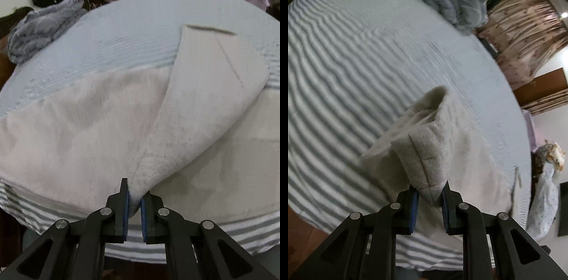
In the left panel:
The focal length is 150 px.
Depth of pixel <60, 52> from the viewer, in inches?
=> 18.1 in.
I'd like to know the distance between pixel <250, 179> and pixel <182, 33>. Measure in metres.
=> 0.312 m.
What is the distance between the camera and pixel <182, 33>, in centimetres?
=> 25.3 cm.
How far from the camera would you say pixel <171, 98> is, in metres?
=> 0.189 m.
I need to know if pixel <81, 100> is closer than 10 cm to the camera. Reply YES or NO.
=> NO.
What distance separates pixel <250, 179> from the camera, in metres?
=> 0.134 m.
